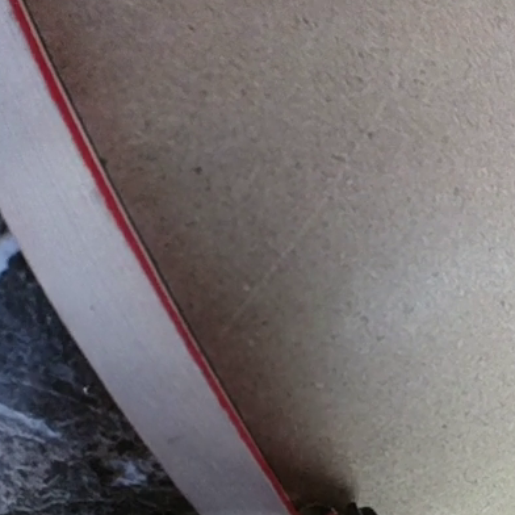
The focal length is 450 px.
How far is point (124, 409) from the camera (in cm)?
7.3
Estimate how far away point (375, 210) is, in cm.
7.8
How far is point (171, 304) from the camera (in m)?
0.075
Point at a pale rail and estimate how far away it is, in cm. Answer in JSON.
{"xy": [65, 238], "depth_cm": 6.4}
